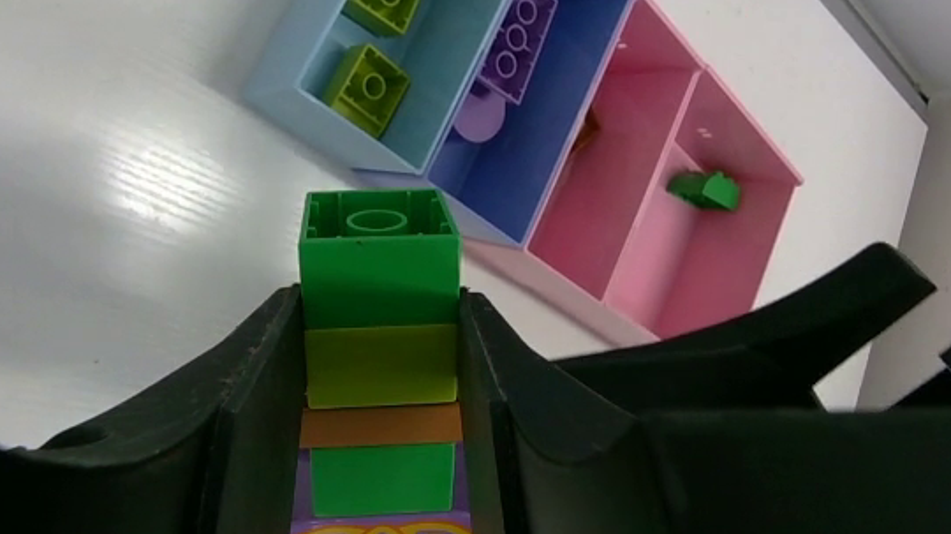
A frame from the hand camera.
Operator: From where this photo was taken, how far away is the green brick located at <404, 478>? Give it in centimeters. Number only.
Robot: 15.1
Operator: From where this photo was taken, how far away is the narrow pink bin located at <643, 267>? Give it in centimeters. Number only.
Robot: 52.2
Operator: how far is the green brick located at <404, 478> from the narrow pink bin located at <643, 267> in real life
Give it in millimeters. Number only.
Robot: 410
